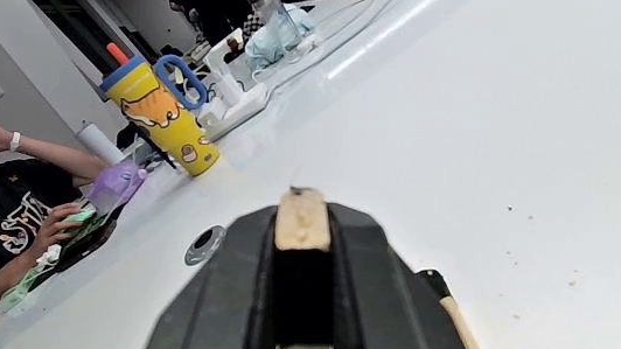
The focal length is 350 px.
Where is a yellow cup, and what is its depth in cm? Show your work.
Pixel: (142, 98)
Edges: (148, 131), (180, 103)
Apparent size = √((180 − 148)² + (131 − 103)²) = 43 px
Real size ≈ 7.3 cm
Distance from the camera = focal length × real size ÷ apparent size = 350 × 7.3 ÷ 43 = 59.4 cm
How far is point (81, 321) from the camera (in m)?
0.473
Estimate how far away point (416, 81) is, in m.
0.397
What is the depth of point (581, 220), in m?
0.179
